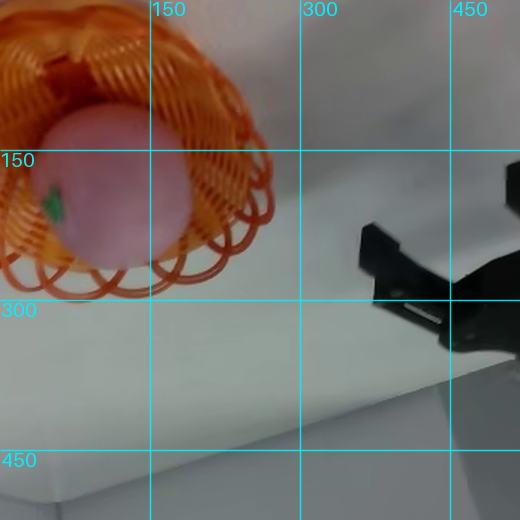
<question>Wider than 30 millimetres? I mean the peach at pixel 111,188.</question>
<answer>yep</answer>
